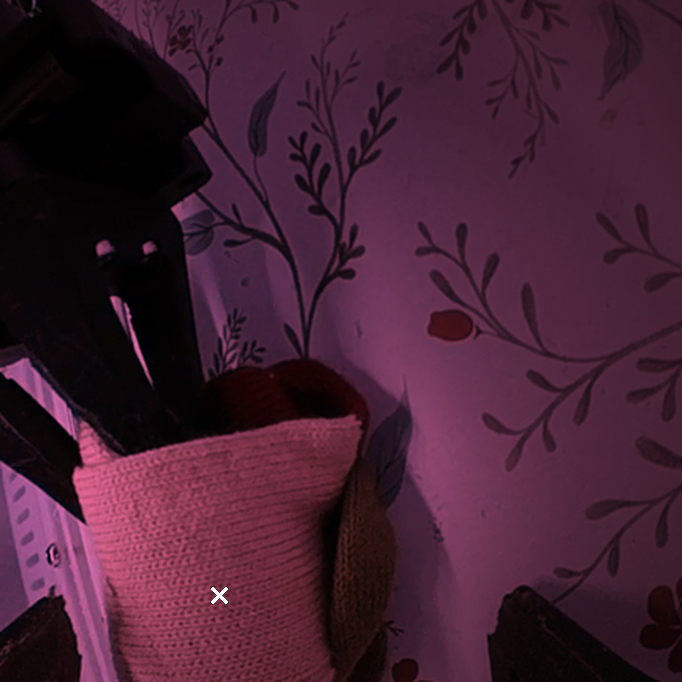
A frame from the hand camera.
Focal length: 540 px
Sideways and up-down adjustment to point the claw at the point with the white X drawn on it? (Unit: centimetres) left 1.2 cm; up 1.3 cm
